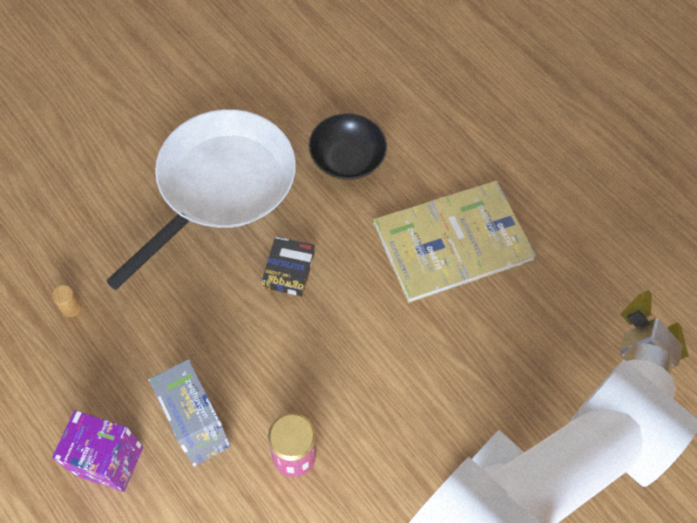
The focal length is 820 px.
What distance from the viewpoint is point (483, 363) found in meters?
1.308

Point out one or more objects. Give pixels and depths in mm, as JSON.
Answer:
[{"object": "pan", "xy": [218, 176], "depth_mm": 1444}, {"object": "box", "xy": [189, 412], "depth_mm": 1104}]

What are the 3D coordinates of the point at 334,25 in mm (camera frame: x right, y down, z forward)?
(-28, -465, 1611)

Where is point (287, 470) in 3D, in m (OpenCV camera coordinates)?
(-0.087, 0.300, 1.174)

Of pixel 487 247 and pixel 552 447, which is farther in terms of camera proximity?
pixel 487 247

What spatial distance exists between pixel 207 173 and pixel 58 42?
0.427m

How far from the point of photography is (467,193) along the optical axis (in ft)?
4.684

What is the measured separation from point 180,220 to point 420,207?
0.408 meters

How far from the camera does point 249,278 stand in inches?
53.64

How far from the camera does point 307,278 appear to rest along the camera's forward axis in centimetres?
135.5

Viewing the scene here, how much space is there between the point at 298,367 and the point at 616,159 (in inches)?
27.43

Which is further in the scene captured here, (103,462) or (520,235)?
(520,235)

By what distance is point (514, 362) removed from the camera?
4.301ft

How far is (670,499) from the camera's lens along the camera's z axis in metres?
1.222

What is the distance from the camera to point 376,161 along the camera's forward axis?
144.9 centimetres

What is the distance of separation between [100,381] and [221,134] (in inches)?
19.31

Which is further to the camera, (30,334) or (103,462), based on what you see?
(30,334)

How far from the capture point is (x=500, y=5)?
5.403ft
